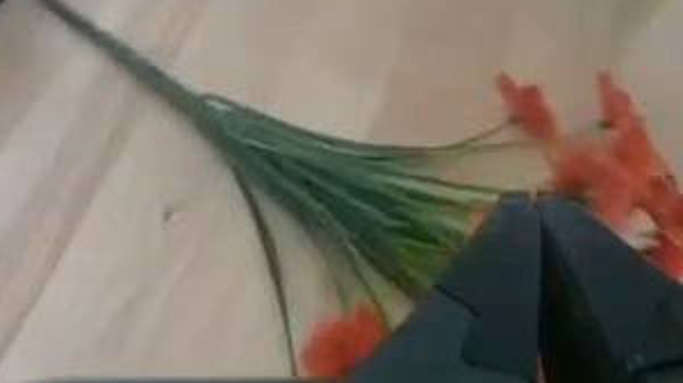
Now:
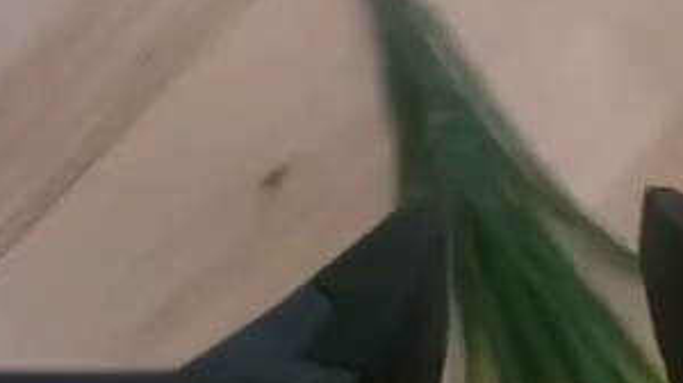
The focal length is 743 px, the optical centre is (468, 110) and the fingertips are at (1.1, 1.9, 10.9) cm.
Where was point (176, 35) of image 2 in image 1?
[89, 178]
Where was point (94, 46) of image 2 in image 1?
[48, 201]
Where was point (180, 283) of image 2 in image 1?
[134, 287]
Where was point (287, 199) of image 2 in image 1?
[179, 222]
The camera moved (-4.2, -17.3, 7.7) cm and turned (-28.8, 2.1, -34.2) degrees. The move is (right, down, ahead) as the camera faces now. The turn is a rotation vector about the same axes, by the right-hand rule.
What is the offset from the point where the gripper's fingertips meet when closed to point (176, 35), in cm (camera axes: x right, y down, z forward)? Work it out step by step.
In image 1: (89, 178)
Lens distortion: small
Without the rotation = (89, 178) rotated by (28.8, -2.1, 34.2) degrees = (142, -488)
Disparity in y = -488 - 35 = -523 px
Pixels from centre = -488 - 110 = -598 px
Depth = (focal length * move down - pixels from centre * move ahead) / disparity = (743 * (-17.3) - (-598) * 7.7) / (-523) = (-12853.9 - (-4604.6)) / (-523) = -8249.3 / (-523) = 15.8 cm
Right of the camera = (x - centre x) * depth / focal length = (176 - 468) * 15.8 / 743 = -6.2 cm
Down from the camera = (y - centre y) * depth / focal length = (35 - 110) * 15.8 / 743 = -1.6 cm
Offset = (right, down, depth) - fingertips = (-6.2, -1.6, 15.8) - (1.1, 1.9, 10.9) = (-7.3, -3.5, 4.9) cm
Is that point where the fingertips would close? no
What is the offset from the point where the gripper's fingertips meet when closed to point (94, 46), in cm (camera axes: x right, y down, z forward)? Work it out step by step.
In image 1: (48, 201)
Lens distortion: small
Without the rotation = (48, 201) rotated by (28.8, -2.1, 34.2) degrees = (88, -492)
Disparity in y = -492 - 46 = -538 px
Pixels from centre = -492 - 110 = -602 px
Depth = (focal length * move down - pixels from centre * move ahead) / disparity = (743 * (-17.3) - (-602) * 7.7) / (-538) = (-12853.9 - (-4635.4)) / (-538) = -8218.5 / (-538) = 15.3 cm
Right of the camera = (x - centre x) * depth / focal length = (94 - 468) * 15.3 / 743 = -7.7 cm
Down from the camera = (y - centre y) * depth / focal length = (46 - 110) * 15.3 / 743 = -1.3 cm
Offset = (right, down, depth) - fingertips = (-7.7, -1.3, 15.3) - (1.1, 1.9, 10.9) = (-8.8, -3.2, 4.4) cm
Is that point where the fingertips would close? no
